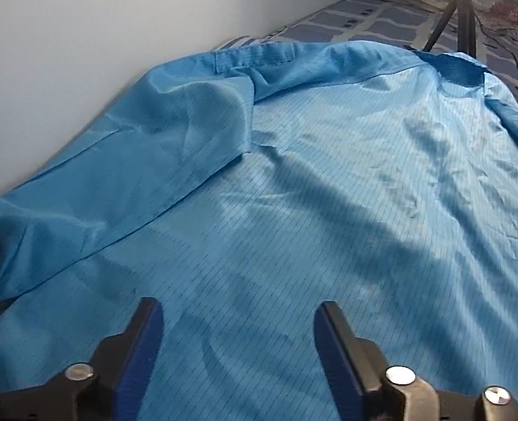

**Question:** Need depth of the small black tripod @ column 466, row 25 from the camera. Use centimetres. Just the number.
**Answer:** 49.5

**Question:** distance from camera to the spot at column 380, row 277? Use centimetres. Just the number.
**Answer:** 27.4

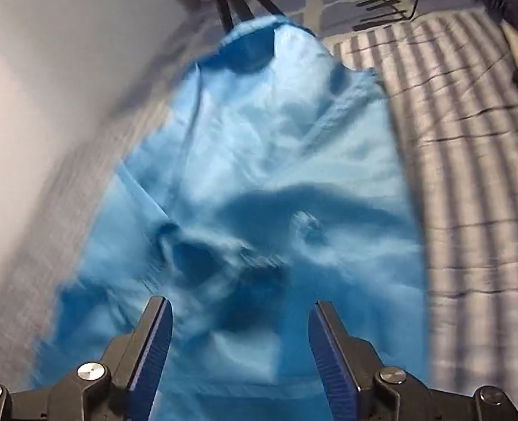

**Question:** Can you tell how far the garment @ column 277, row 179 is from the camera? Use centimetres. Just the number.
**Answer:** 25.3

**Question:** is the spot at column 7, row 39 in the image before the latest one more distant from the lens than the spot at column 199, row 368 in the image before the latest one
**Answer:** Yes.

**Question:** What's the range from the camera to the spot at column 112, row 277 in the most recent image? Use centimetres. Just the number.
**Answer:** 29.1

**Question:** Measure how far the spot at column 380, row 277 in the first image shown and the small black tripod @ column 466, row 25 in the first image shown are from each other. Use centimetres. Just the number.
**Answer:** 53.4

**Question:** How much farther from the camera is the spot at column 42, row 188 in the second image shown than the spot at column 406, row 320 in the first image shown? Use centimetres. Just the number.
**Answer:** 28.4

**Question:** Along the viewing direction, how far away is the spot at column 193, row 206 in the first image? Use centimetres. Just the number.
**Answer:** 32.5

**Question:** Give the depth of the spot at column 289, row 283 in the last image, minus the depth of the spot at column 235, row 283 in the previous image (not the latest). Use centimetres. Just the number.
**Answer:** -7.5

